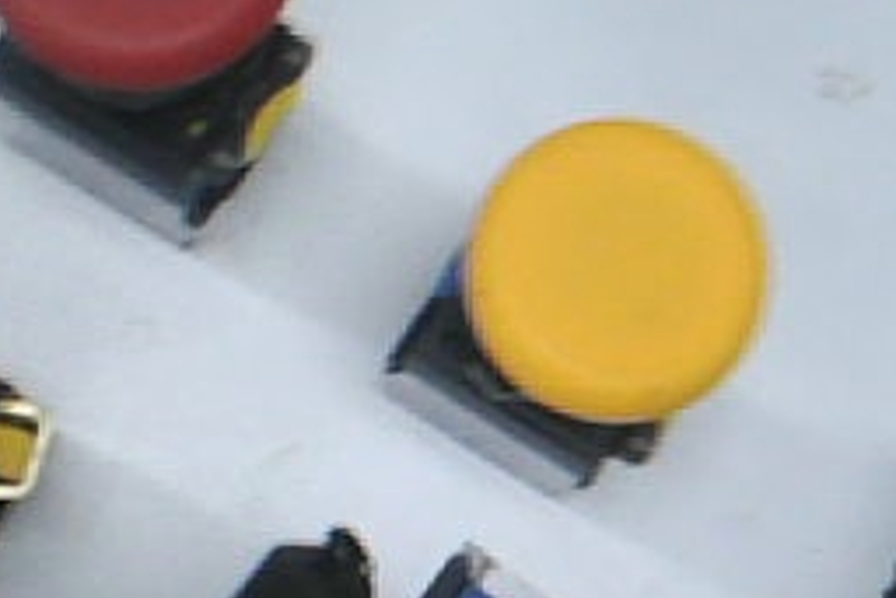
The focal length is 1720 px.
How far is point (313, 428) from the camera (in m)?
0.271
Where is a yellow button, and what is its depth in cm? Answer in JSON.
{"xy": [614, 267], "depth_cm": 21.0}
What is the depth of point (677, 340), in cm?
21.0
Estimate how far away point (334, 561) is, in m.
0.111
